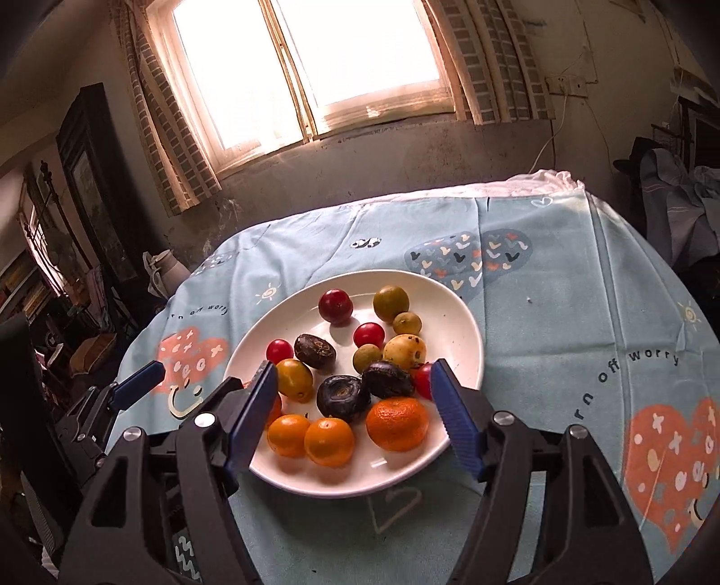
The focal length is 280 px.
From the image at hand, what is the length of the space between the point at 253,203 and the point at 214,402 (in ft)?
3.857

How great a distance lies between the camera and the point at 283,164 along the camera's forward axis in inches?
39.73

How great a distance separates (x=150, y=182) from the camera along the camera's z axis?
1.114 m

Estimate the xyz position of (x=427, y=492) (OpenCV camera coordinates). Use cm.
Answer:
(5.1, 14.3, 15.7)

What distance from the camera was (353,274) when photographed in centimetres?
34.3

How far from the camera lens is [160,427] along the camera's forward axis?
0.258 metres

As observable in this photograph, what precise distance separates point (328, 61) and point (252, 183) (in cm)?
60.7

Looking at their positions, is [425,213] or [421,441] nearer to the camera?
[421,441]

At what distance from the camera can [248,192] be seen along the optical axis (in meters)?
1.103

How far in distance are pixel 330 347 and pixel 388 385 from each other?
0.086 metres

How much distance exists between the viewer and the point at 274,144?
3.102 ft

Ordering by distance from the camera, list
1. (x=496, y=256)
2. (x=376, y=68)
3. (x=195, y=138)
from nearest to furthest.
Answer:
(x=496, y=256)
(x=376, y=68)
(x=195, y=138)

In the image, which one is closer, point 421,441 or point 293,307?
point 421,441

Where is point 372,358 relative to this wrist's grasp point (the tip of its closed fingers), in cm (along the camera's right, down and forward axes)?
(1.3, 2.1, 11.1)

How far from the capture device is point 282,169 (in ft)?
3.360

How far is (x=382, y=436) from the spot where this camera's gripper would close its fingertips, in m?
0.080

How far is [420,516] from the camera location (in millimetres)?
143

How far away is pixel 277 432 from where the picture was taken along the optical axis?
0.194 m

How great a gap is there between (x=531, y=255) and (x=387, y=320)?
0.645ft

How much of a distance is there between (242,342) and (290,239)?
1.048 feet

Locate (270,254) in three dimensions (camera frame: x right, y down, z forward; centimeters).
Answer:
(-17.6, -7.9, 53.9)

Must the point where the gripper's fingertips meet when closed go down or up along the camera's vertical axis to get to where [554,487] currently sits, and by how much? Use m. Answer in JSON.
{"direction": "down", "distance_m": 0.022}

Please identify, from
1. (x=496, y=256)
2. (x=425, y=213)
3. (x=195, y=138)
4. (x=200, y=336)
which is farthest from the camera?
(x=195, y=138)

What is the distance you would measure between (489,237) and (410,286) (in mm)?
133

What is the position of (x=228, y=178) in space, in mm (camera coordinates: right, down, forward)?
(-577, -518, 1072)

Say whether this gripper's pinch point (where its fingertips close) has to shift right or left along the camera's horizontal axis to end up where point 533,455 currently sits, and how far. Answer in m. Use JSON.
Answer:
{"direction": "right", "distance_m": 0.052}
